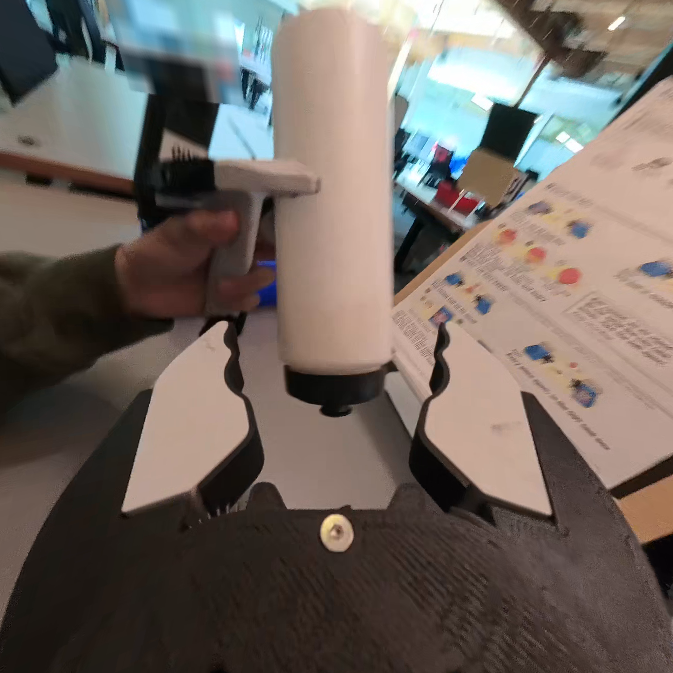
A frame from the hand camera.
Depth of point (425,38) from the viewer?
194 inches.
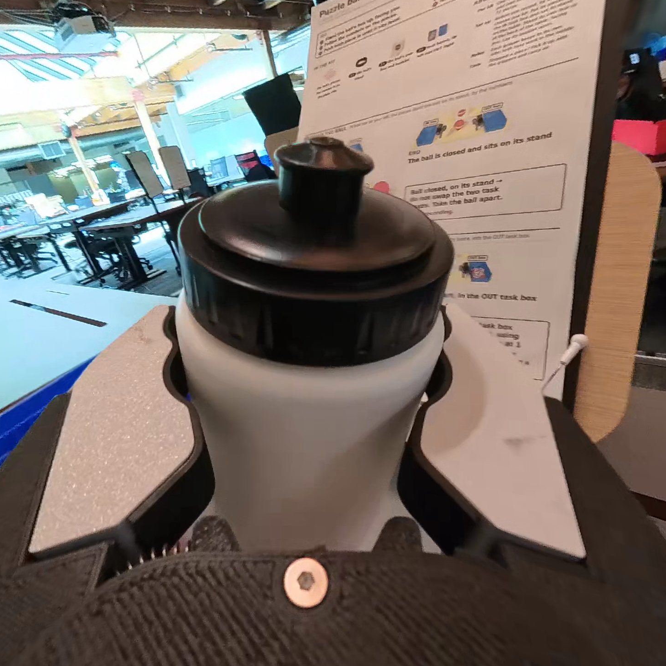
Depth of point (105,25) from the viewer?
158 inches.
